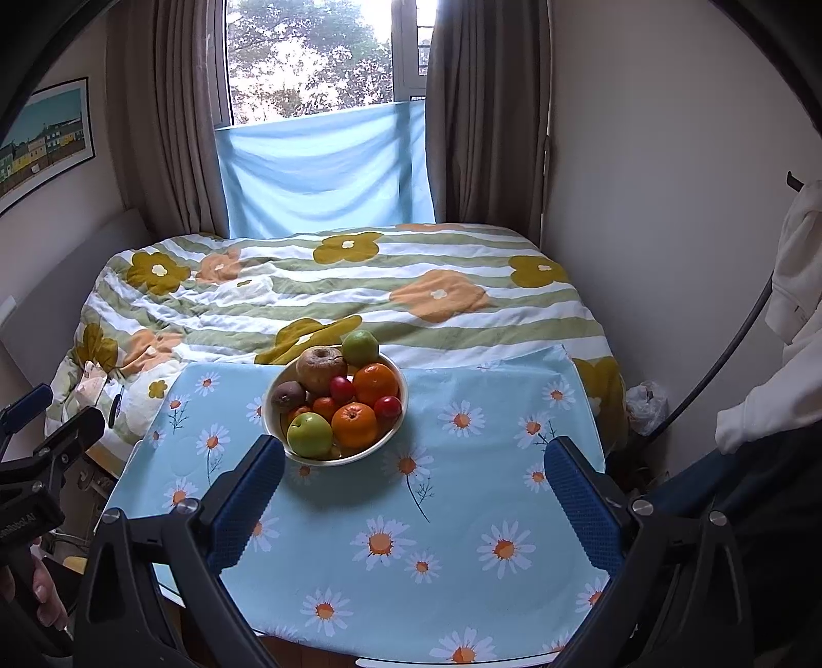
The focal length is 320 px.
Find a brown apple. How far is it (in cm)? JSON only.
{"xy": [321, 368], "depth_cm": 40.0}
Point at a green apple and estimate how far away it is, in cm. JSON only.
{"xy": [309, 434], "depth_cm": 33.5}
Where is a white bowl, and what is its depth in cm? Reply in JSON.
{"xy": [395, 430], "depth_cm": 36.6}
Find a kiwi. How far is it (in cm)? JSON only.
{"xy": [288, 394], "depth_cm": 38.2}
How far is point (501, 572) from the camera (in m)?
0.264
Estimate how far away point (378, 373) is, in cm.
40.5
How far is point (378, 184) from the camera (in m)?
1.456
